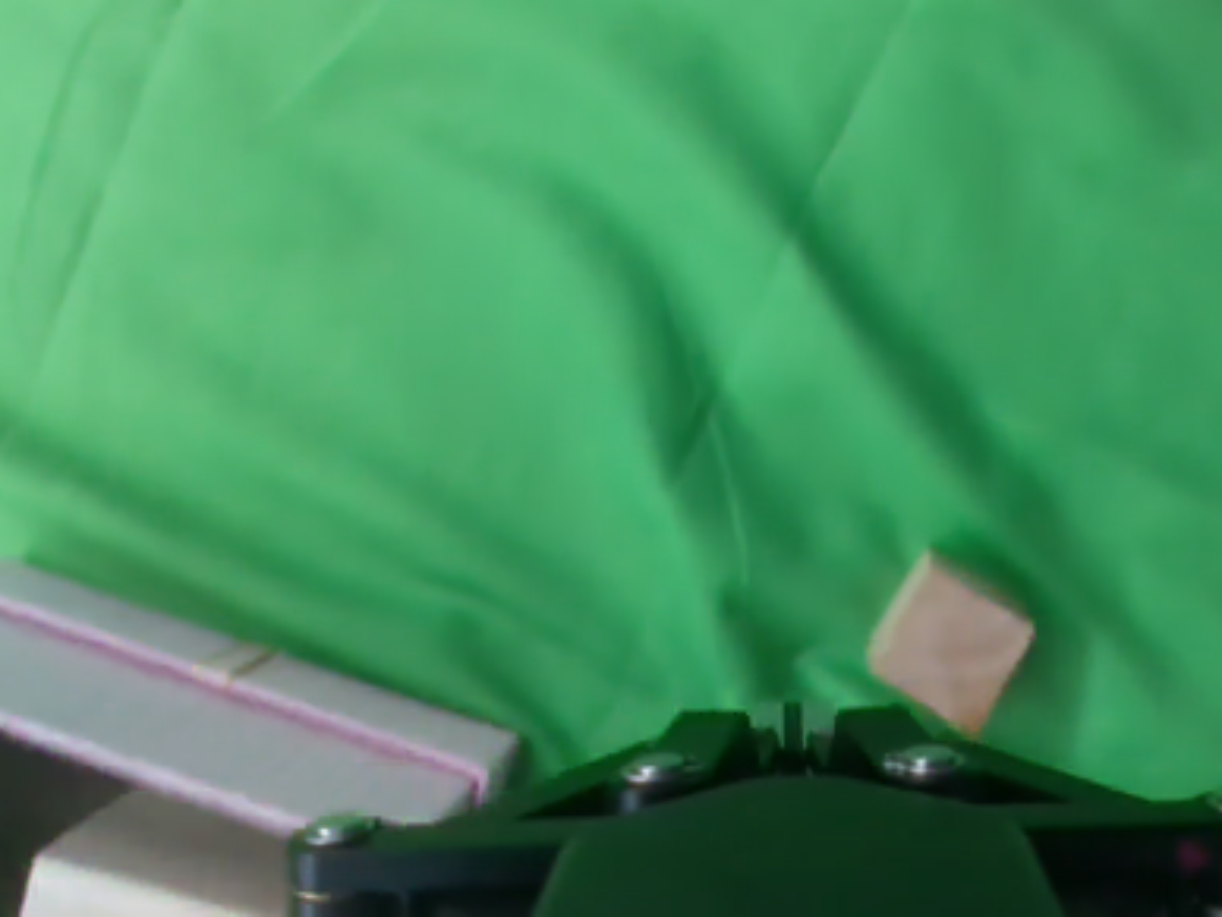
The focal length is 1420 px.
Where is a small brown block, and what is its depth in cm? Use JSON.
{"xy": [952, 638], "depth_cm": 35.0}
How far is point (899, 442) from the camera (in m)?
0.38
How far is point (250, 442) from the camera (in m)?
0.39
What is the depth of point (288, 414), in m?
0.39
